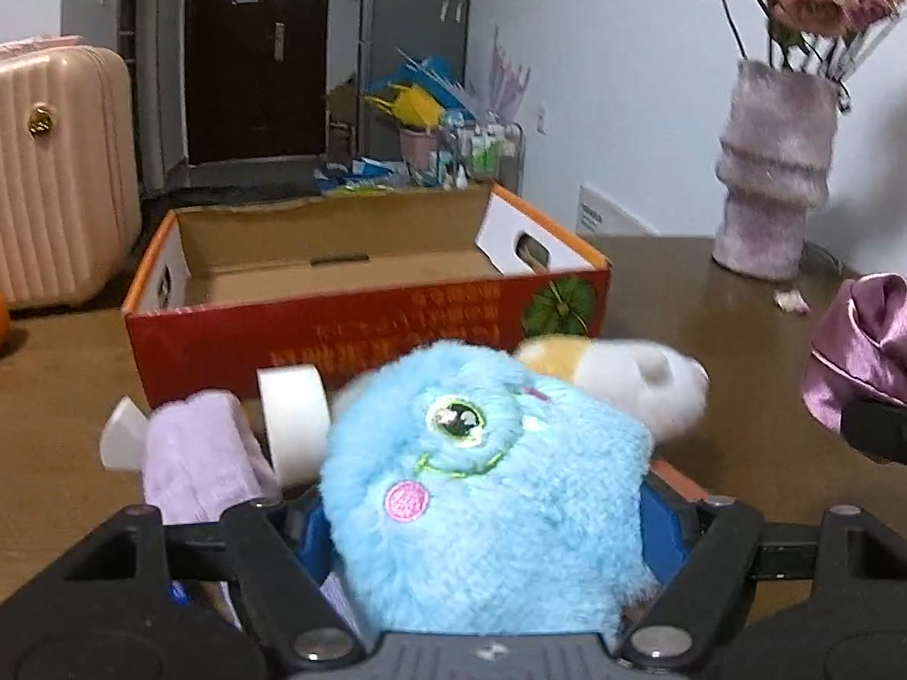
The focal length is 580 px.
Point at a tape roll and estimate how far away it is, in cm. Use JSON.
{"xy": [293, 394], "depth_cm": 26.7}
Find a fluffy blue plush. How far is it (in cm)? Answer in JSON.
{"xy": [482, 488], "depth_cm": 11.6}
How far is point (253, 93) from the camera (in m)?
4.127
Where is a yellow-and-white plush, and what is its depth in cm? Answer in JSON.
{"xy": [645, 380], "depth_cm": 26.3}
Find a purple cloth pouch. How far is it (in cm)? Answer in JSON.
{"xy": [877, 345], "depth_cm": 16.4}
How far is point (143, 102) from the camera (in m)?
3.216
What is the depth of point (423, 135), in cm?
251.2
